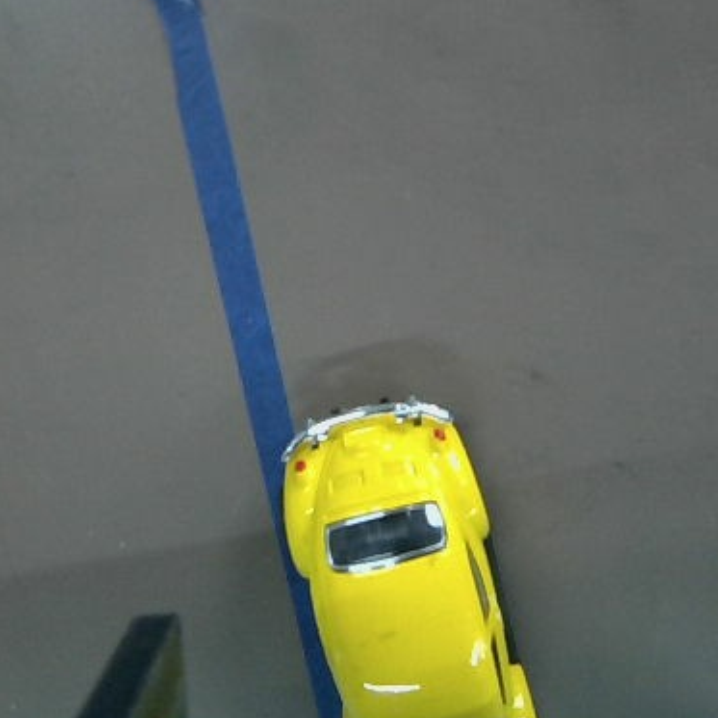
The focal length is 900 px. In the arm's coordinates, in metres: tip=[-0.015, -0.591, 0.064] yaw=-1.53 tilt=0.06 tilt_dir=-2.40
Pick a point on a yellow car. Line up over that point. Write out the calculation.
Yellow car: at (385, 511)
Where the gripper would land: (435, 565)
Error right in the picture ≈ -0.011 m
Error up in the picture ≈ 0.010 m
Picture right, in the arm's axes = (cos(yaw), sin(yaw)) = (cos(-1.53), sin(-1.53)) = (0.041, -0.999)
Picture up, in the arm's axes = (-sin(yaw), cos(yaw)) = (0.999, 0.041)
Move = error right · picture right + error up · picture up = -0.011 · (0.041, -0.999) + 0.010 · (0.999, 0.041) = (0.010, 0.011) m
Target = tip + move = (-0.015, -0.591) + (0.010, 0.011) = (-0.005, -0.580) m
Distance to move = √(0.010² + 0.011²) = 0.015 m
Already lined up (within 0.02 m)? 0.015 < 0.02, so yes
